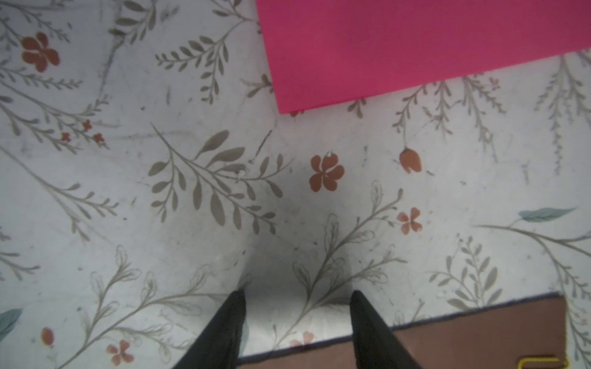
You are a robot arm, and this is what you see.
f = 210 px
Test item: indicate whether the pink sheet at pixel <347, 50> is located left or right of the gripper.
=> The answer is right.
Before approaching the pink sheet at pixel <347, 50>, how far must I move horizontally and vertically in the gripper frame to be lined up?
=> It's 2.2 cm to the right and 9.6 cm up.
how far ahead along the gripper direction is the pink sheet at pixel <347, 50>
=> Around 3.9 cm to go.
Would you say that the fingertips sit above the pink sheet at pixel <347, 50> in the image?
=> No.
